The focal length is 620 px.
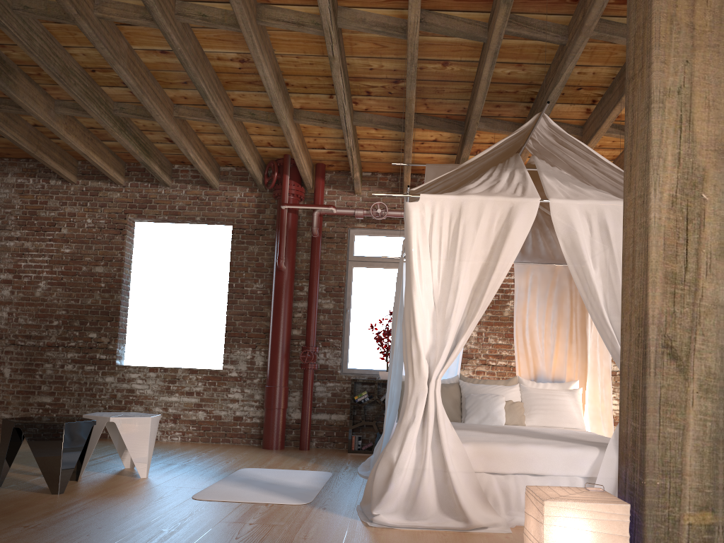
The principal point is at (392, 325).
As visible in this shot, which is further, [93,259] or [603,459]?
[93,259]

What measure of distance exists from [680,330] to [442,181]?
237 centimetres

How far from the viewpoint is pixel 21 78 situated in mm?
5564

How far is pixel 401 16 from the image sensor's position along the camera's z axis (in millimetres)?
4568

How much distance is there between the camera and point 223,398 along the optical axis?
747cm

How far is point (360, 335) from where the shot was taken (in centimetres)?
760

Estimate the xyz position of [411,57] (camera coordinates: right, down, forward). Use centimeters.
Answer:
(13, -198, 462)

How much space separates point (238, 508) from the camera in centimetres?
408

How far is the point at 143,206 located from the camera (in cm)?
765

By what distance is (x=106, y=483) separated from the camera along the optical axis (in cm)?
474

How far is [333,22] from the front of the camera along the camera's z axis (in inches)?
168

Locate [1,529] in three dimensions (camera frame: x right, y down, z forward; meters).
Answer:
(-2.10, 1.10, 3.36)

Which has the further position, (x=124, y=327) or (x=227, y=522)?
(x=124, y=327)

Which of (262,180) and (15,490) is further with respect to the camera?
(262,180)

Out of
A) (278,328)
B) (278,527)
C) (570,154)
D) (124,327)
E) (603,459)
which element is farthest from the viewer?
(124,327)

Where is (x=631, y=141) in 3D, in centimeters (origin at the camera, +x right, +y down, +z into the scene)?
(97, -75, 253)

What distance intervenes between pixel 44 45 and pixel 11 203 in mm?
3468

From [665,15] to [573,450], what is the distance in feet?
8.61

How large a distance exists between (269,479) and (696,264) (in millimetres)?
3851

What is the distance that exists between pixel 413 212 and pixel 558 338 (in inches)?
111

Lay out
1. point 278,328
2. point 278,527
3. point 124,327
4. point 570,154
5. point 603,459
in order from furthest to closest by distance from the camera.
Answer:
point 124,327, point 278,328, point 570,154, point 603,459, point 278,527

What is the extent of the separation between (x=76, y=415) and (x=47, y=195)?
2.72 meters

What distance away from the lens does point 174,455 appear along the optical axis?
6325mm
